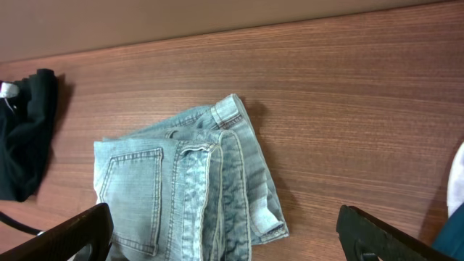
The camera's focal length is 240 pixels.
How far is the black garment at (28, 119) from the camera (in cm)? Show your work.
Physical size ≈ 24.4 cm
Edges: (28, 78), (28, 196)
Size in pixels = 196 − 78 = 118 px
Depth = focal length × physical size ÷ size in pixels = 240 × 24.4 ÷ 118 = 49.6 cm
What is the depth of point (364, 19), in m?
0.306
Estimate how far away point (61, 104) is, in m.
0.490
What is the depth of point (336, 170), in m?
0.281
